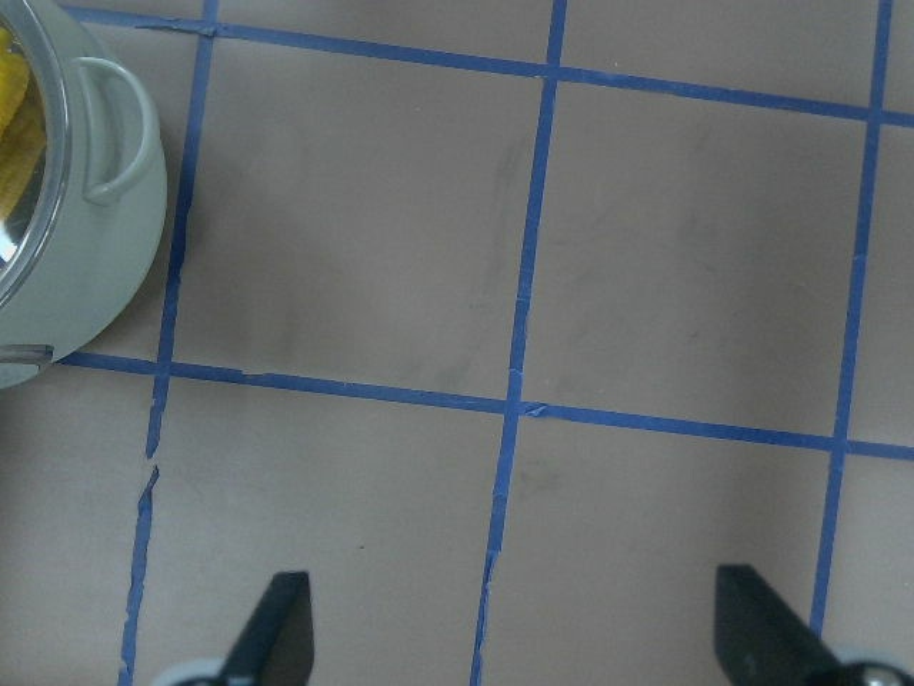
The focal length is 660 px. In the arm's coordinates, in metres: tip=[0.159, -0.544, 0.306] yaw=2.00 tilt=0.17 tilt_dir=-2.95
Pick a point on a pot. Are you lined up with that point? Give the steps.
Pot: pixel (87, 243)
Going straight down, the gripper lands at: (464, 454)
Offset right in the picture: about -0.204 m
Offset up in the picture: about 0.127 m
Picture right, in the arm's axes = (cos(yaw), sin(yaw)) = (cos(2.00), sin(2.00)) = (-0.416, 0.909)
Picture up, in the arm's axes = (-sin(yaw), cos(yaw)) = (-0.909, -0.416)
Move = offset right * picture right + offset up * picture up = -0.204 * (-0.416, 0.909) + 0.127 * (-0.909, -0.416) = (-0.031, -0.238) m
Goal = tip + move = (0.159, -0.544) + (-0.031, -0.238) = (0.128, -0.782) m
Distance to move = sqrt((-0.031)^2 + (-0.238)^2) = 0.240 m
Lined up (within 0.02 m)? 0.240 >= 0.02, so no
